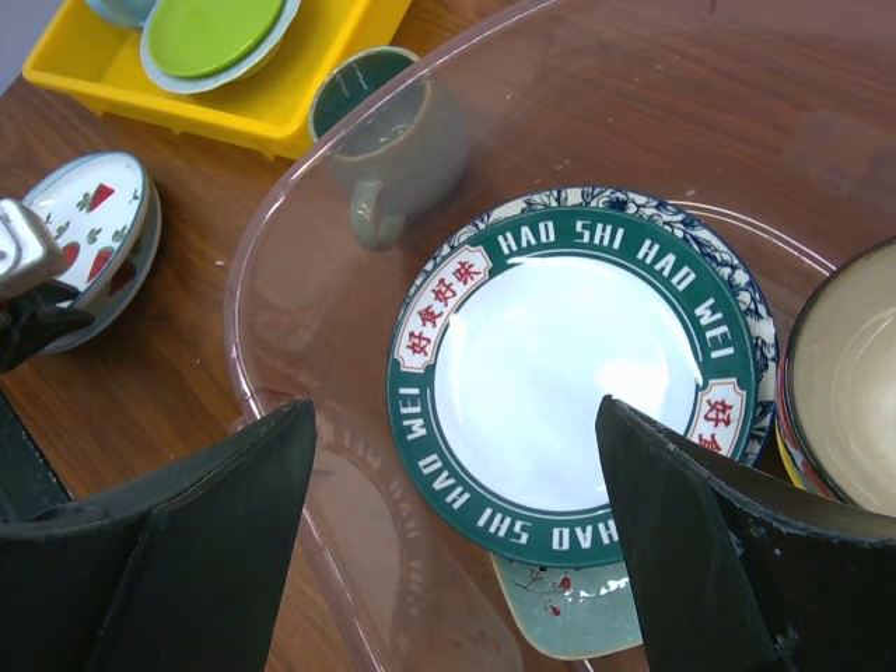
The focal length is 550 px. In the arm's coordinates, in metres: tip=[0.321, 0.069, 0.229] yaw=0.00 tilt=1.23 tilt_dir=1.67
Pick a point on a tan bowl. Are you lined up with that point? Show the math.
Tan bowl: pixel (837, 405)
Where the gripper would land, going straight down: (544, 475)
Error right in the image ≈ 0.128 m
Error up in the image ≈ 0.017 m
Image right, in the arm's axes = (cos(yaw), sin(yaw)) = (cos(0.00), sin(0.00)) = (1.000, 0.000)
Image up, in the arm's axes = (-sin(yaw), cos(yaw)) = (0.000, 1.000)
Move = error right * image right + error up * image up = 0.128 * (1.000, 0.000) + 0.017 * (0.000, 1.000) = (0.128, 0.017) m
New position = tip + move = (0.321, 0.069) + (0.128, 0.017) = (0.449, 0.086) m
Distance to move = sqrt(0.128^2 + 0.017^2) = 0.129 m
Lined up (within 0.02 m)? 0.129 >= 0.02, so no
